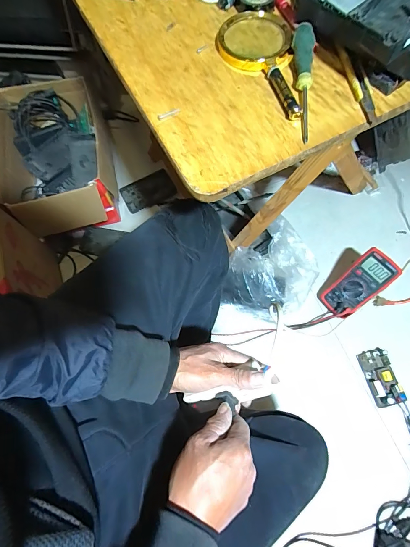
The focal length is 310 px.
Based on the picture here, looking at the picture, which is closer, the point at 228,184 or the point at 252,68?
the point at 228,184

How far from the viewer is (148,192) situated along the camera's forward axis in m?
1.00

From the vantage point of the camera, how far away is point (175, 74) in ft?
1.26

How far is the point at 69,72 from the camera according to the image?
103.4cm

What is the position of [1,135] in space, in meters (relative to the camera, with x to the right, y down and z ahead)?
(-0.572, -0.388, 0.869)

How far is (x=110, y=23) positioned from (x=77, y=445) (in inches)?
20.54

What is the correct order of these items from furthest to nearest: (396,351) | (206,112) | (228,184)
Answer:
(396,351), (206,112), (228,184)

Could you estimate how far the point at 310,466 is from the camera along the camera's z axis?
46.1 centimetres

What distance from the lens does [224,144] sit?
34.5 centimetres

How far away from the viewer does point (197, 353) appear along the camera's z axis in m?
0.39

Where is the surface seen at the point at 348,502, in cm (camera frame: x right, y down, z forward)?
(30.9, 49.4, 66.9)

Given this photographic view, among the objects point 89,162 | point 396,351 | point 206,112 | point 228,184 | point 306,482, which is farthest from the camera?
point 89,162

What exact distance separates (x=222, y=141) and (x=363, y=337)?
2.184ft

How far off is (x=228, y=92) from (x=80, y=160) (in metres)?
0.62

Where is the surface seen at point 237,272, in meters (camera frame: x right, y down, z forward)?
(0.077, -0.002, 0.743)

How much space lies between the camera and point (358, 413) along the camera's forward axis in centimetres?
73.2

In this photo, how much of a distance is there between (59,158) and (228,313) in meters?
0.64

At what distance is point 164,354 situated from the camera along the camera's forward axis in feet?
1.24

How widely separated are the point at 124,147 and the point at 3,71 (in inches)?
21.07

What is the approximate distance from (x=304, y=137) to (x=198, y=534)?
0.41 meters

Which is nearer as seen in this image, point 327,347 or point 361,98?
point 361,98

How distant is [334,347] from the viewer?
31.17 inches
